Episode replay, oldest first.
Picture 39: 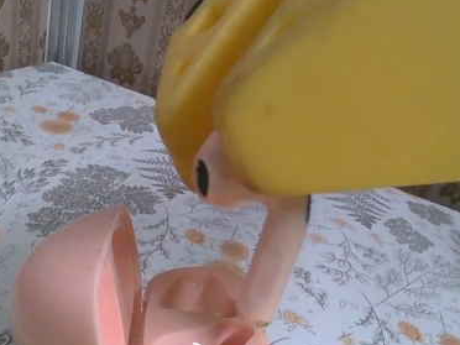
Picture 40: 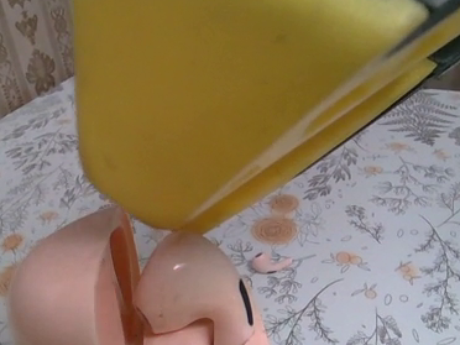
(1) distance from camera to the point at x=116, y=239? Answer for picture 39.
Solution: 7.7 centimetres
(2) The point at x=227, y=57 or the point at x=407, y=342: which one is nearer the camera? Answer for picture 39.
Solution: the point at x=227, y=57
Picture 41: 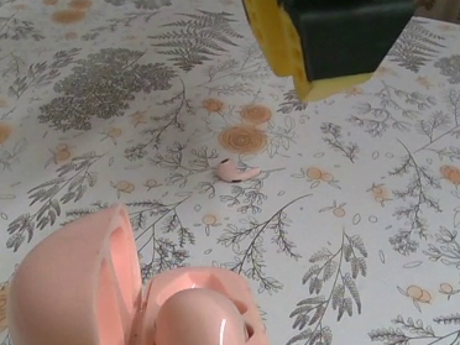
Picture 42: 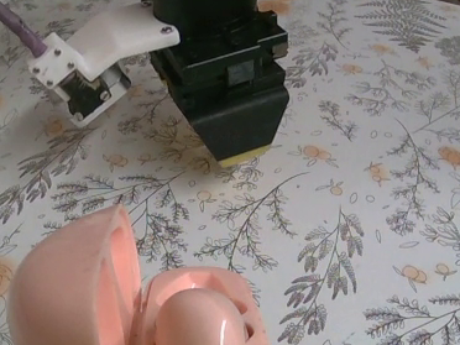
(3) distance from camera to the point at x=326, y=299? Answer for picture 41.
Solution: 27.7 centimetres
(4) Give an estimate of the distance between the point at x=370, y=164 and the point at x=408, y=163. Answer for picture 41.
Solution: 3.1 centimetres
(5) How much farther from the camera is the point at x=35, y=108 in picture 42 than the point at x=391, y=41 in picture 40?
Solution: 33.1 centimetres
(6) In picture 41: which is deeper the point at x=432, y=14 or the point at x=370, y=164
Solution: the point at x=432, y=14
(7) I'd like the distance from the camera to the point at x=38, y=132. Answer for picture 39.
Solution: 55.8 centimetres
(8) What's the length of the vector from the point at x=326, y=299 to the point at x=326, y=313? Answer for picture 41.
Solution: 1.0 centimetres
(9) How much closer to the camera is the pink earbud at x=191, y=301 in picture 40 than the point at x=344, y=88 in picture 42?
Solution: 36.3 centimetres
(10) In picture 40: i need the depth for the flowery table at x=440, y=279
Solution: 36.4 centimetres
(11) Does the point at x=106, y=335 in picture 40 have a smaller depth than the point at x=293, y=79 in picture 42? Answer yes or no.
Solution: yes
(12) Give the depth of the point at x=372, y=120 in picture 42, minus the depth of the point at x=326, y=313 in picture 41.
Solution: 12.9 centimetres
